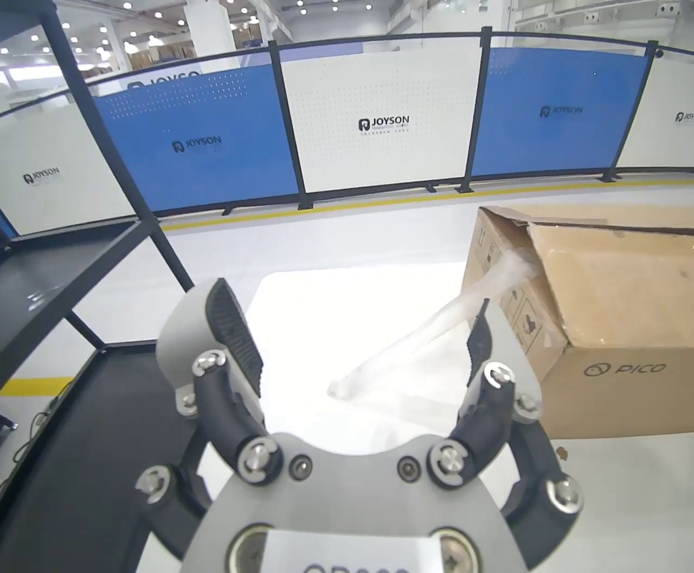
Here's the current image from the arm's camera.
[request] The point at (227,60) — depth in metres?
[reply] About 1.65 metres
[request] The point at (367,241) — depth in metres?
[reply] About 1.80 metres
[request] The point at (312,103) — depth in metres?
[reply] About 1.86 metres
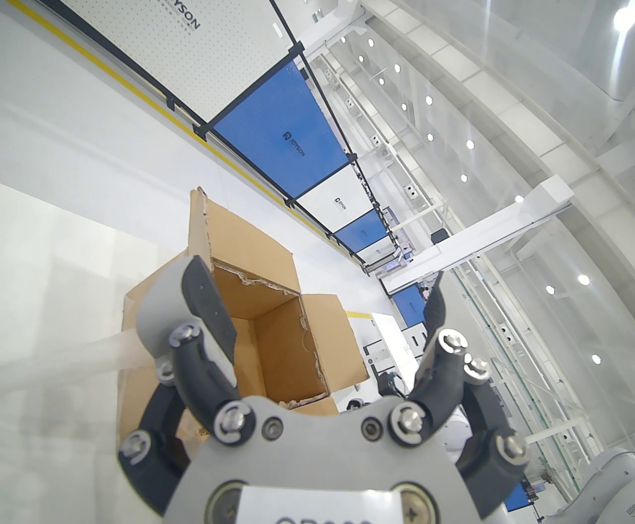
[request] The point at (436,57) — depth in metres?
[reply] About 5.28 metres
[request] The point at (138,113) — depth in metres?
[reply] About 1.51 metres
[request] The point at (456,96) — depth in metres?
[reply] About 5.57 metres
